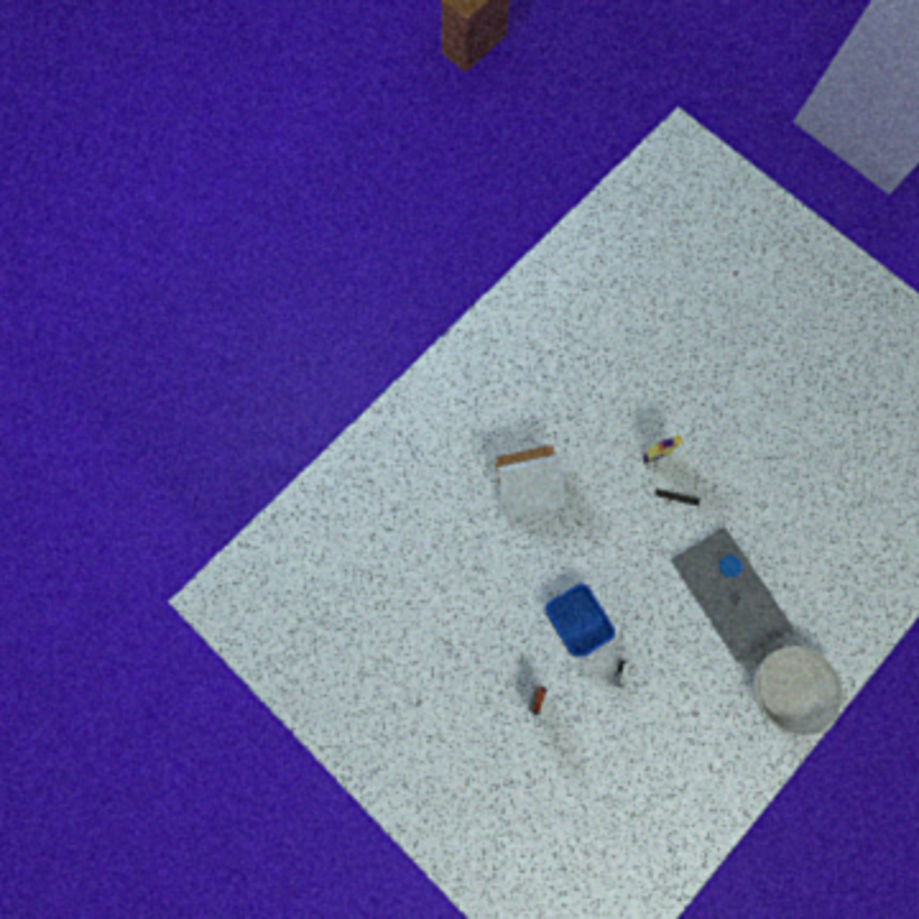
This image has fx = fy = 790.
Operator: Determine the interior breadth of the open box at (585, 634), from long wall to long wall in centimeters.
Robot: Approx. 5.7cm.
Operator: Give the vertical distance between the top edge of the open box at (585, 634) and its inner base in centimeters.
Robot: Approx. 2.4cm.
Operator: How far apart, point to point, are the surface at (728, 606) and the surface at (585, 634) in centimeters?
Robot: Approx. 19.1cm.
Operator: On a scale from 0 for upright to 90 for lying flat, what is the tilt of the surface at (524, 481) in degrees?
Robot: Approx. 37 deg.
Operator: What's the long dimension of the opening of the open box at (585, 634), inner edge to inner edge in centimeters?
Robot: Approx. 7.5cm.
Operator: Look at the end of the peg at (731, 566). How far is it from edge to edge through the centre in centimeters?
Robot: Approx. 2.8cm.
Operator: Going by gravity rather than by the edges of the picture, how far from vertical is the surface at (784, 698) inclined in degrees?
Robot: Approx. 89 deg.
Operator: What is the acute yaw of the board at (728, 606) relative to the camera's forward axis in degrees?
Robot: Approx. 34 deg.
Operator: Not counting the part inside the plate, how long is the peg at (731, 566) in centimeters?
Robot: Approx. 0.9cm.
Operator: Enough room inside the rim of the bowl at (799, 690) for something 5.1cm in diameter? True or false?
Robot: True.
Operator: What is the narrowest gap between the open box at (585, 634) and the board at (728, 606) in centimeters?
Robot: Approx. 11.7cm.
